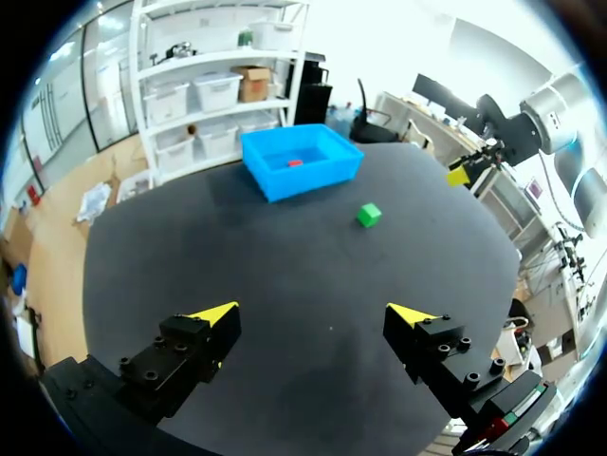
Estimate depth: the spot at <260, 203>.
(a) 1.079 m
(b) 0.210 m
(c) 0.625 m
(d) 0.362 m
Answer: d
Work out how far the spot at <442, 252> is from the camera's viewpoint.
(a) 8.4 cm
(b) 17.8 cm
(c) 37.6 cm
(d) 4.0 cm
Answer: c
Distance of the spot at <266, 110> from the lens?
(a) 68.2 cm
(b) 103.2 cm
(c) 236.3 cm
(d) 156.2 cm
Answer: d
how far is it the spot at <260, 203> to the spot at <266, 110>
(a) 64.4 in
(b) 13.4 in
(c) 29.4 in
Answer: a
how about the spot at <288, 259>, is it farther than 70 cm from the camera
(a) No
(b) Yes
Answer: a
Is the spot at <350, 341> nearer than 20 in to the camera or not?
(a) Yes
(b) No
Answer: a
